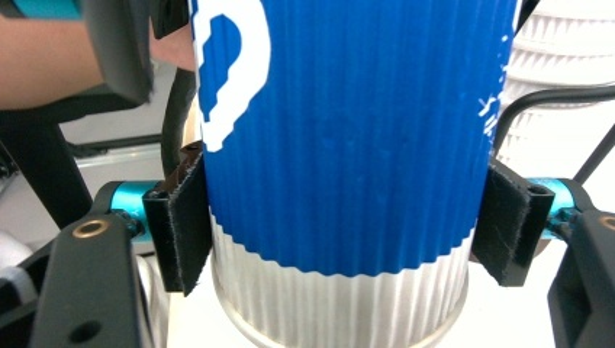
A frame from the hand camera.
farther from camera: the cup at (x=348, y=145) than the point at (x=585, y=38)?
Nope.
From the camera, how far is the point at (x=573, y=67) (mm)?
~140 mm.
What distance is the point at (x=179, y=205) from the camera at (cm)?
~7.7 cm.
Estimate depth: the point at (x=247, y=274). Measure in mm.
~77 mm.
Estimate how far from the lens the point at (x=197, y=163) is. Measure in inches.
~3.5 in.
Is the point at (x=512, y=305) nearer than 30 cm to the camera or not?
Yep.
